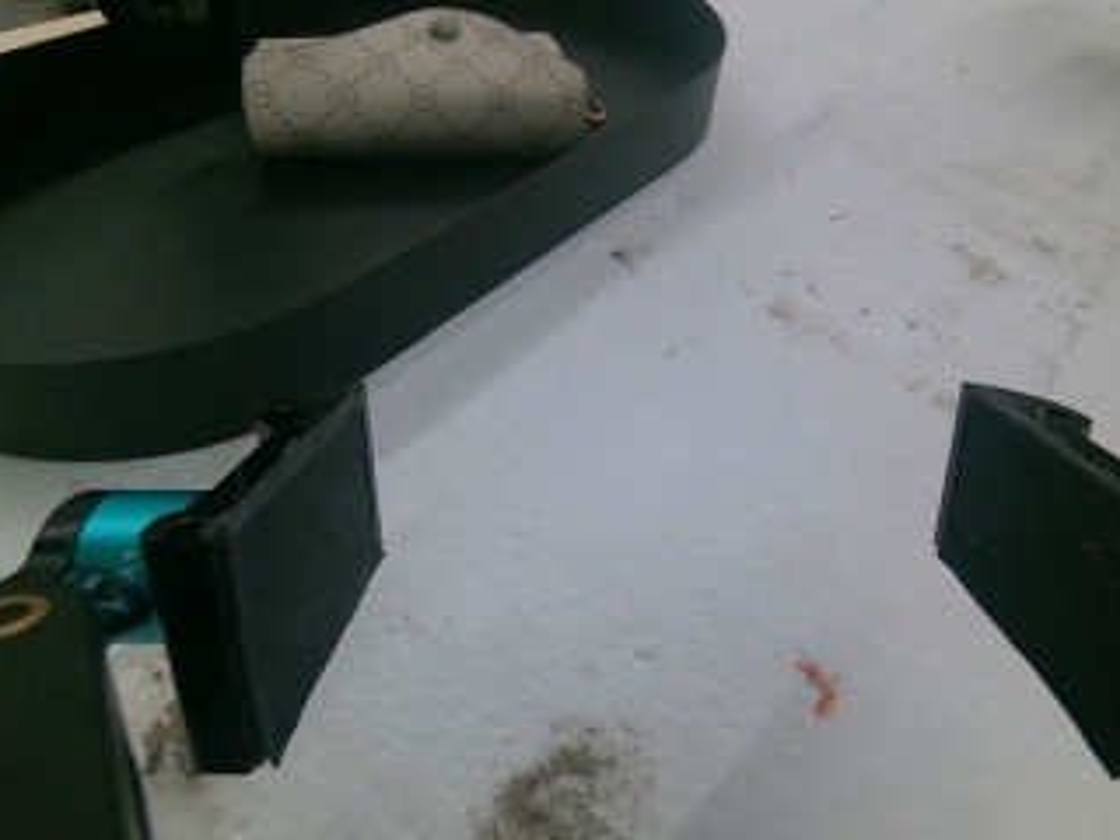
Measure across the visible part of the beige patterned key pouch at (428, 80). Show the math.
Physical size ≈ 10.6 cm
Edge pixels: (243, 83), (586, 79)
Size in pixels = √((586 - 243)² + (83 - 79)²) = 343 px
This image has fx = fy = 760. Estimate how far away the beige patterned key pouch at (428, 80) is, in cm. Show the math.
Depth = focal length × physical size / size in pixels = 760 × 10.6 / 343 = 23.5 cm
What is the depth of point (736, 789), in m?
0.133
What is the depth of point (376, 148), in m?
0.245
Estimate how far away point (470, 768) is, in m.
0.132
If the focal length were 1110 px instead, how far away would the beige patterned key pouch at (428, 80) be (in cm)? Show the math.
Depth = focal length × physical size / size in pixels = 1110 × 10.6 / 343 = 34.3 cm
